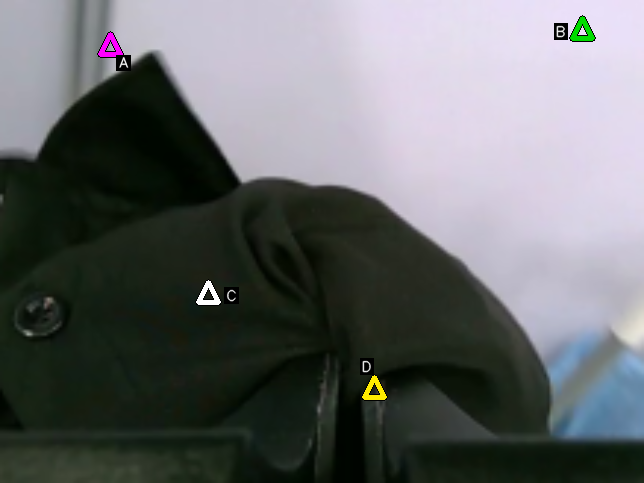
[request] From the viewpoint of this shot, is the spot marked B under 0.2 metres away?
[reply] No.
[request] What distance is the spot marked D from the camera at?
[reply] About 0.095 metres.
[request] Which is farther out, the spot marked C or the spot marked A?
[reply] The spot marked A.
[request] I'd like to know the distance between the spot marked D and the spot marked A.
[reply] About 0.608 metres.
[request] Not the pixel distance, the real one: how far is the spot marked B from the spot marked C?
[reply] About 0.480 metres.
